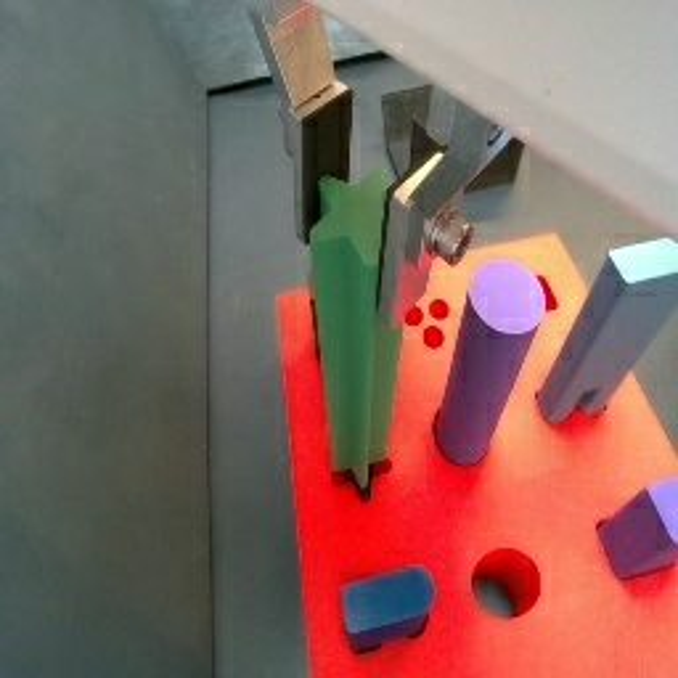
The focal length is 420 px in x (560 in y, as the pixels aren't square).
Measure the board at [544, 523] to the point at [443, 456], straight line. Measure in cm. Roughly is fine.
6
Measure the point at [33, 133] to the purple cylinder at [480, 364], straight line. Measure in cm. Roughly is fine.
35
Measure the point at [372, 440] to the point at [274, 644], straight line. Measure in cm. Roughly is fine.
13
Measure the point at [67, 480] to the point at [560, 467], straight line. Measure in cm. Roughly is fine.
29
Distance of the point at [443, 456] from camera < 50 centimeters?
yes
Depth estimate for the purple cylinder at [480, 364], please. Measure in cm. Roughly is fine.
19
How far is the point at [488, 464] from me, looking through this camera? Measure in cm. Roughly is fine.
25
